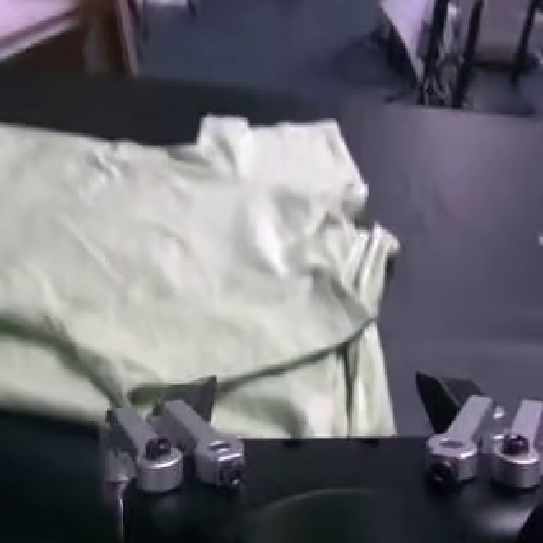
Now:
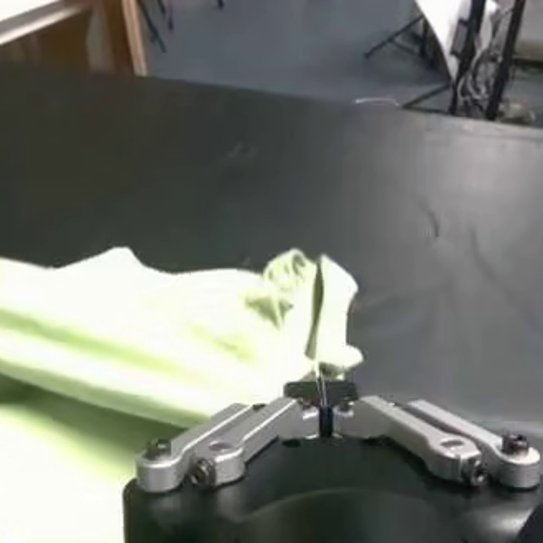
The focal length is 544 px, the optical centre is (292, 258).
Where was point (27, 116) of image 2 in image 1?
[68, 112]
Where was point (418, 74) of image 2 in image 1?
[386, 77]
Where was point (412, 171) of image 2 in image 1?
[390, 148]
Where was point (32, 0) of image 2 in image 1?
[38, 13]
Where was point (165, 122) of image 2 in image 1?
[186, 115]
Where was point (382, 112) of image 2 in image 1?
[364, 103]
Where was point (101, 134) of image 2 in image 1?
[135, 125]
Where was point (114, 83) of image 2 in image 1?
[135, 84]
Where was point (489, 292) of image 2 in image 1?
[451, 229]
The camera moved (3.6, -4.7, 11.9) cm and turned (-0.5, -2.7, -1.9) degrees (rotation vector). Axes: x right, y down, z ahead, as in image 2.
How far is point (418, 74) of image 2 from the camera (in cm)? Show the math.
In image 1: (386, 77)
Lens distortion: small
Corrected for the turn = (386, 77) rotated by (0.5, 2.7, 1.9) degrees = (419, 74)
Parallax in x = 419 - 418 = 1 px, too small to triangulate
Depth by eye ≈ 300.9 cm
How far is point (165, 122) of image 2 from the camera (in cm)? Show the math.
In image 1: (186, 115)
Lens distortion: small
Corrected for the turn = (186, 115) rotated by (0.5, 2.7, 1.9) degrees = (217, 108)
Parallax in x = 217 - 165 = 52 px
Pixels from centre = 217 - 292 = -75 px
Depth = (focal length × move right - pixels from centre × move ahead) / parallax = (544 × 3.6 - (-75) × 11.9) / 52 = (1958.4 - (-892.5)) / 52 = 2850.9 / 52 = 54.8 cm
